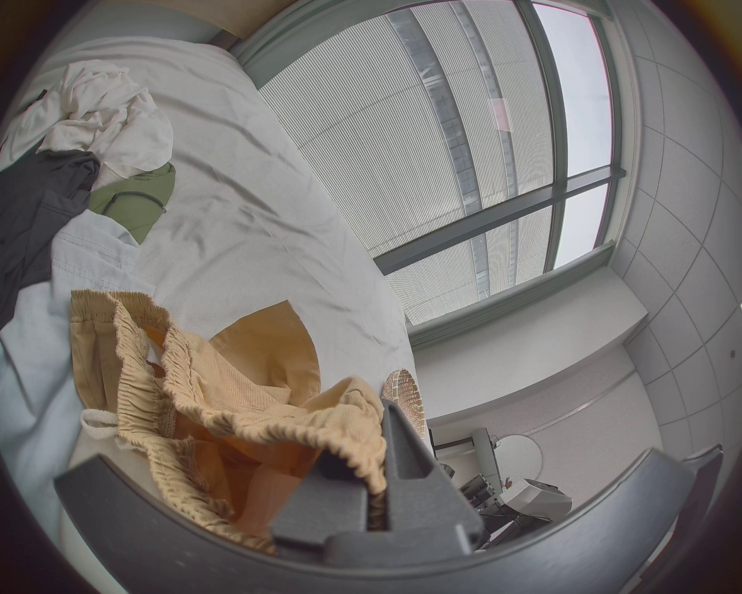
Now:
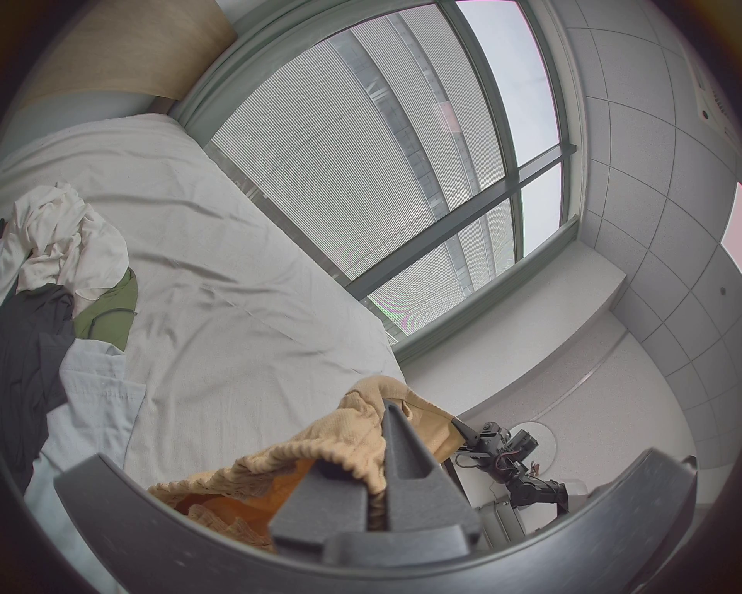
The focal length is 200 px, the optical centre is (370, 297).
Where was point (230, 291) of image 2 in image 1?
[270, 222]
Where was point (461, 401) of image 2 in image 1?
[458, 400]
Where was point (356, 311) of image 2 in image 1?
[381, 284]
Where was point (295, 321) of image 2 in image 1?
[327, 272]
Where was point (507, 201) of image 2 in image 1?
[548, 209]
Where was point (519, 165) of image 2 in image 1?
[569, 175]
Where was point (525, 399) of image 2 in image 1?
[522, 412]
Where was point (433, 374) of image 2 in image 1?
[439, 366]
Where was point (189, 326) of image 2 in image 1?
[221, 241]
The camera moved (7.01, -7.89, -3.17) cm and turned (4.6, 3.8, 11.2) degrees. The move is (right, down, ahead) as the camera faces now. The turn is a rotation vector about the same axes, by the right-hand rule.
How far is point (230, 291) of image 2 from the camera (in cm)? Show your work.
Same point in image 1: (270, 222)
Lens distortion: too large to triangulate
Depth by eye ≈ 46.0 cm
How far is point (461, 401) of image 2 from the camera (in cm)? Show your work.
Same point in image 1: (458, 400)
Lens distortion: too large to triangulate
Depth by eye ≈ 169.1 cm
